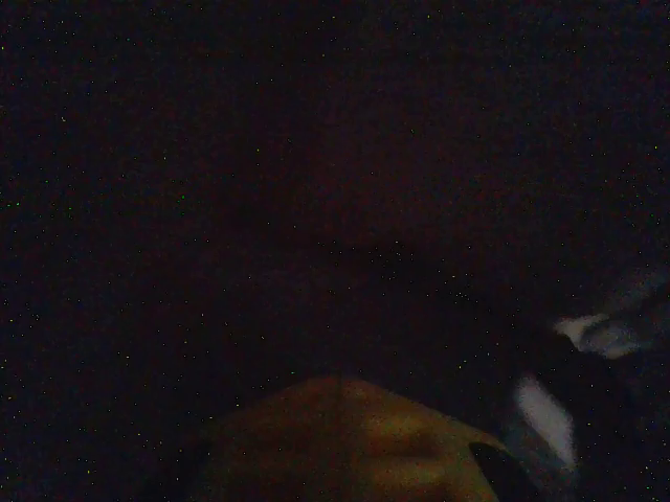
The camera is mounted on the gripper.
The z-distance from the camera to the surface at 372,398 is 7.9 centimetres.
From the viewpoint of this photo, the surface at 494,459 is 6.0 centimetres away.
The direct distance between the surface at 494,459 and the surface at 288,470 works out to 3.0 centimetres.
The 3D distance between the surface at 394,420 and the surface at 362,438 comes to 0.8 centimetres.
The surface at 412,477 and the surface at 372,398 sit about 2.1 centimetres from each other.
The camera's distance to the surface at 412,477 comes out to 5.9 centimetres.
